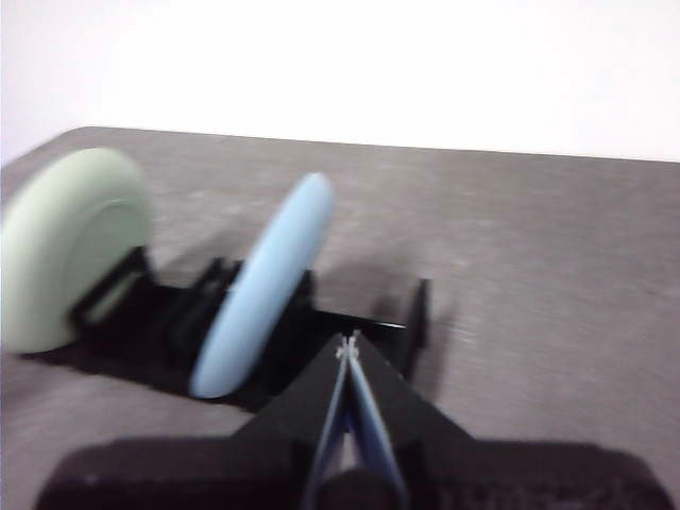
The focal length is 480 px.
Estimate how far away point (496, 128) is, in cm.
73.1
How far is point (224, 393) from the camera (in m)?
0.360
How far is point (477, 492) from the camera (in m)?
0.053
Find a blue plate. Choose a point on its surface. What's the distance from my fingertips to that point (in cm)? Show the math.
Where the fingertips would meet: pixel (348, 346), depth ≈ 13.4 cm
Blue plate: pixel (260, 301), depth ≈ 31.1 cm
Ahead = object depth − fingertip depth = 31.1 − 13.4 = 17.7 cm
Right of the fingertips ≈ -5.7 cm
Down from the fingertips ≈ 0.5 cm
Distance = √(ahead² + right² + down²) = √(17.7² + (-5.7)² + 0.5²) = 18.6 cm
